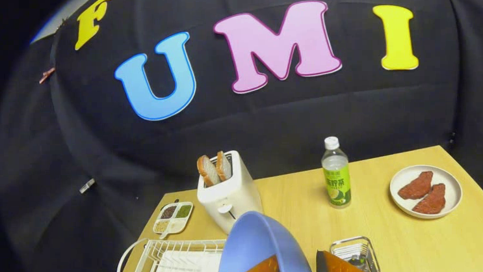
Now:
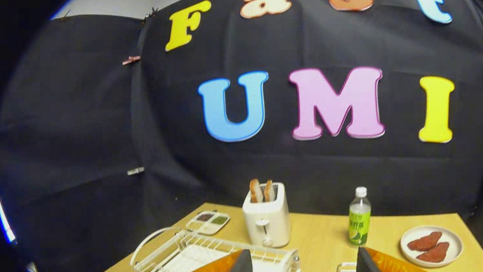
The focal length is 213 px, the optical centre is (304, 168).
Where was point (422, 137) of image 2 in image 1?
[385, 66]
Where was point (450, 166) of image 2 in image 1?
[421, 93]
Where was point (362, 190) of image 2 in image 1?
[332, 141]
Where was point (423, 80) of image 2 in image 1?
[377, 8]
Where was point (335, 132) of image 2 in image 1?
[282, 75]
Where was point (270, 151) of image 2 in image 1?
[213, 115]
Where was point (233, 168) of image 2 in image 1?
[180, 145]
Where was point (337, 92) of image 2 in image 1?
[276, 31]
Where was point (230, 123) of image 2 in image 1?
[159, 99]
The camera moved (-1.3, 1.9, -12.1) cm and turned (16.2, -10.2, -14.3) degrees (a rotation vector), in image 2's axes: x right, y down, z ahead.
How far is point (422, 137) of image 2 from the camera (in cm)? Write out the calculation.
Same point in image 1: (385, 66)
Lens distortion: too large to triangulate
Depth ≈ 72.6 cm
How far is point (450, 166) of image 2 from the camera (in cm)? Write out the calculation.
Same point in image 1: (421, 93)
Lens distortion: too large to triangulate
Depth ≈ 73.8 cm
